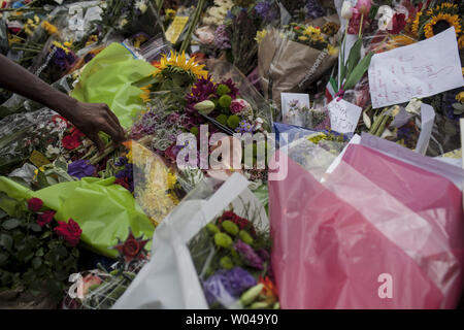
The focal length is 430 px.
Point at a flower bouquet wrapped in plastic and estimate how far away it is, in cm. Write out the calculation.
Location: (207, 254)
Opposite edges: (114, 307), (261, 206)
Size in pixels = √((261 - 114)² + (307 - 206)²) = 178 px
True size ≈ 33.2 cm
Distance from the camera = focal length · true size / size in pixels = 430 · 33.2 / 178 = 80.2 cm
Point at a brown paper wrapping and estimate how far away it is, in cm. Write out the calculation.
Location: (290, 64)
Opposite edges: (258, 70), (336, 57)
Size in pixels = √((336 - 258)² + (70 - 57)²) = 79 px
True size ≈ 26.7 cm
Distance from the camera = focal length · true size / size in pixels = 430 · 26.7 / 79 = 145.3 cm
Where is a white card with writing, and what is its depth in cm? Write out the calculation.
Location: (343, 116)
Opposite edges: (333, 100), (354, 130)
Size in pixels = √((354 - 333)² + (130 - 100)²) = 37 px
True size ≈ 10.8 cm
Distance from the camera = focal length · true size / size in pixels = 430 · 10.8 / 37 = 125.5 cm
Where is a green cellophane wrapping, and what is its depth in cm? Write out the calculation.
Location: (114, 83)
Opposite edges: (101, 52), (132, 123)
Size in pixels = √((132 - 101)² + (123 - 52)²) = 77 px
True size ≈ 25.3 cm
Distance from the camera = focal length · true size / size in pixels = 430 · 25.3 / 77 = 141.3 cm
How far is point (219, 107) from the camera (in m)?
1.191
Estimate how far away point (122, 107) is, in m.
1.356
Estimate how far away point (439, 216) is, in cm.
80.9
